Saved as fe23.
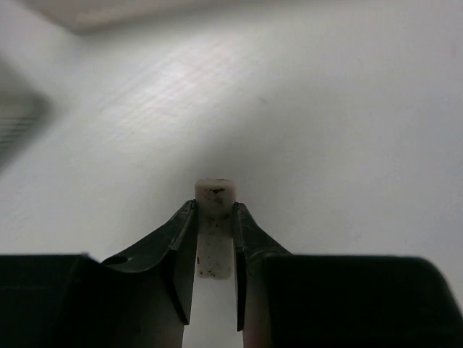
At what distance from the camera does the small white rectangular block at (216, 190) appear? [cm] approx. 14.3 cm
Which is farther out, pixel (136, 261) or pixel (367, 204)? pixel (367, 204)
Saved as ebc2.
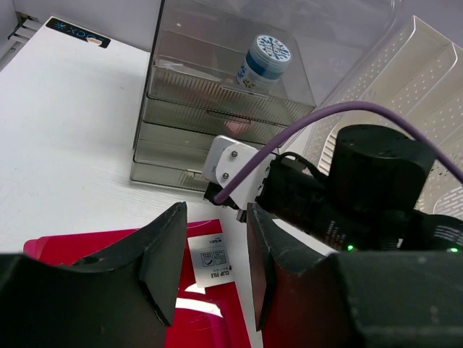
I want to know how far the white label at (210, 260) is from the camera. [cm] approx. 39.0 cm
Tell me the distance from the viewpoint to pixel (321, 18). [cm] approx. 52.6 cm
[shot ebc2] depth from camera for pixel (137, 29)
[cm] approx. 57.8 cm
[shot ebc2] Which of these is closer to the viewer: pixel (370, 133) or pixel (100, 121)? pixel (370, 133)
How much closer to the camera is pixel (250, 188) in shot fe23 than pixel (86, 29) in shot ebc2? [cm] 38.0 cm
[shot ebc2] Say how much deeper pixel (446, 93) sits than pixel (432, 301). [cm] approx. 48.5 cm
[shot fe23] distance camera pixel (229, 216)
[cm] approx. 14.5 cm
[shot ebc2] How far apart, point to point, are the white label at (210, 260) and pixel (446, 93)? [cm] approx. 51.7 cm
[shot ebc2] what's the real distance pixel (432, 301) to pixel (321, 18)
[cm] approx. 60.4 cm
